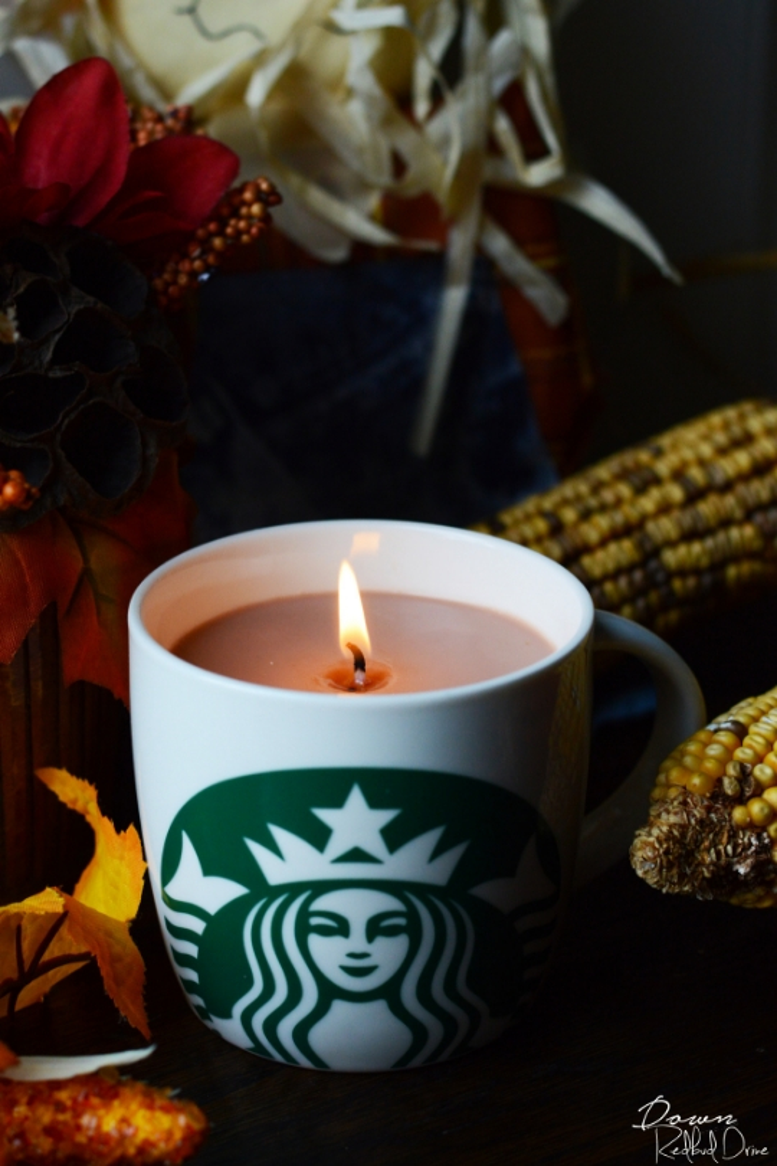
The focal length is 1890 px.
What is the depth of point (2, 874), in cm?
41.4
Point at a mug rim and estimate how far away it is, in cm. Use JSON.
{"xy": [338, 700], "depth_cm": 34.1}
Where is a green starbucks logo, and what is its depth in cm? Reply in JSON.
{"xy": [360, 913], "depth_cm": 35.7}
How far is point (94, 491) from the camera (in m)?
0.387
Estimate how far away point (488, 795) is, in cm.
35.4
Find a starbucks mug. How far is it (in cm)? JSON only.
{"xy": [376, 802], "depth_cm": 34.7}
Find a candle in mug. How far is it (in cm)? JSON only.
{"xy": [389, 649], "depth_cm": 40.1}
